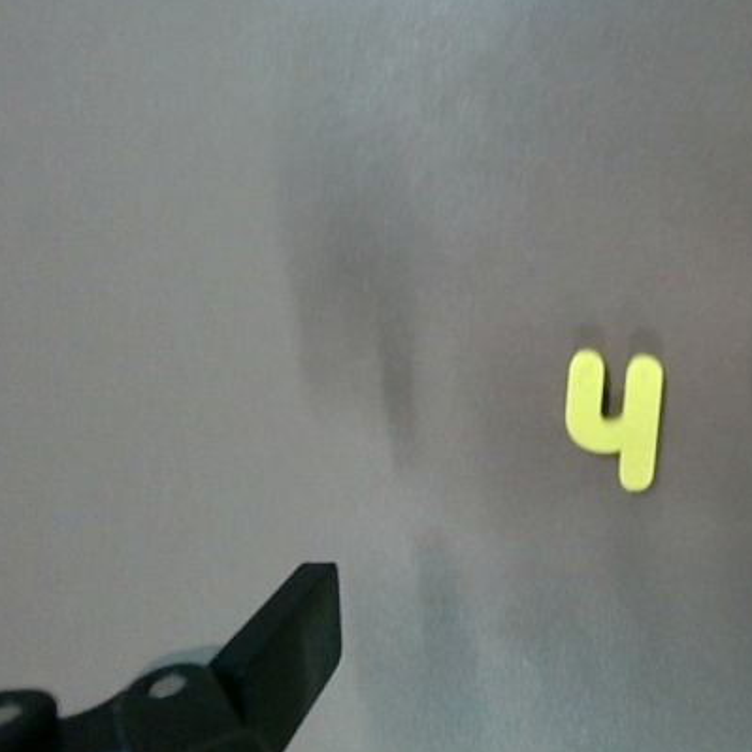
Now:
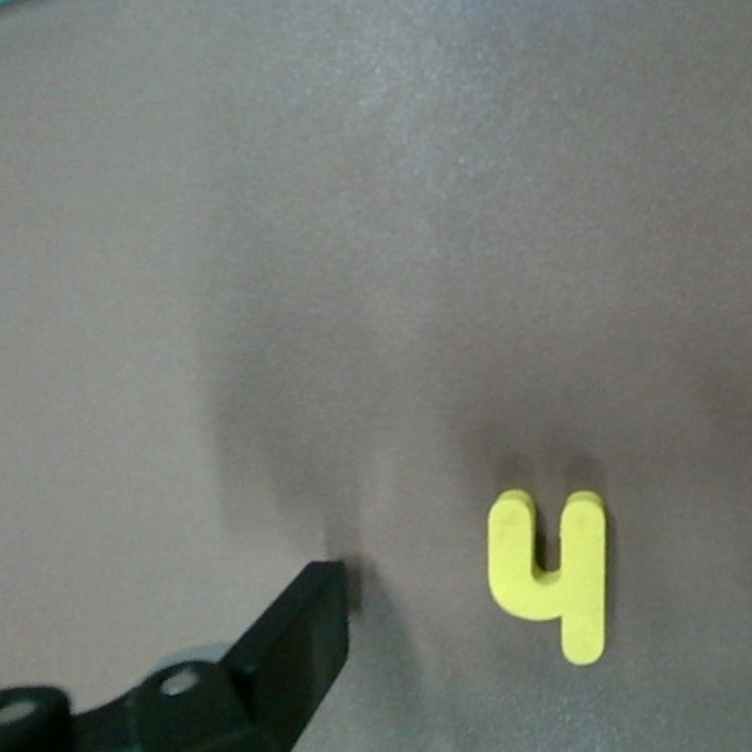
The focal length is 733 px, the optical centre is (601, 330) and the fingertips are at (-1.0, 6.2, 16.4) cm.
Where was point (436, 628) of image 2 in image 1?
[514, 458]
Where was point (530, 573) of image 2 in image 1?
[599, 414]
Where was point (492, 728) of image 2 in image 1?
[555, 541]
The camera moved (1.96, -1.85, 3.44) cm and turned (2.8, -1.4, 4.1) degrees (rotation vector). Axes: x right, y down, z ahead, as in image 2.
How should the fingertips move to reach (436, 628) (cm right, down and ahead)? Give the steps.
Match in image 1: (514, 458)
Lens distortion: small
With the camera's turn undone = (514, 458) rotated by (-2.8, 1.4, -4.1) degrees = (542, 500)
Parallax in y = 500 - 628 = -128 px
Pixels from centre = 500 - 330 = 170 px
Depth = (focal length * move down - pixels from centre * move ahead) / parallax = (733 * (-1.85) - 170 * 3.44) / (-128) = (-1356.05 - 584.8) / (-128) = -1940.85 / (-128) = 15.2 cm
Right of the camera = (x - centre x) * depth / focal length = (436 - 601) * 15.2 / 733 = -3.4 cm
Down from the camera = (y - centre y) * depth / focal length = (628 - 330) * 15.2 / 733 = 6.2 cm
Offset = (right, down, depth) - fingertips = (-3.4, 6.2, 15.2) - (-1.0, 6.2, 16.4) = (-2.4, 0.0, -1.2) cm
Would the fingertips close on that exact spot? maybe
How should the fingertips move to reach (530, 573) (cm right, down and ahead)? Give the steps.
Match in image 1: (599, 414)
Lens distortion: small
With the camera's turn undone = (599, 414) rotated by (-2.8, 1.4, -4.1) degrees = (624, 450)
Parallax in y = 450 - 573 = -123 px
Pixels from centre = 450 - 330 = 120 px
Depth = (focal length * move down - pixels from centre * move ahead) / parallax = (733 * (-1.85) - 120 * 3.44) / (-123) = (-1356.05 - 412.8) / (-123) = -1768.85 / (-123) = 14.4 cm
Right of the camera = (x - centre x) * depth / focal length = (530 - 601) * 14.4 / 733 = -1.4 cm
Down from the camera = (y - centre y) * depth / focal length = (573 - 330) * 14.4 / 733 = 4.8 cm
Offset = (right, down, depth) - fingertips = (-1.4, 4.8, 14.4) - (-1.0, 6.2, 16.4) = (-0.4, -1.4, -2.0) cm
Would the fingertips close on that exact spot? maybe
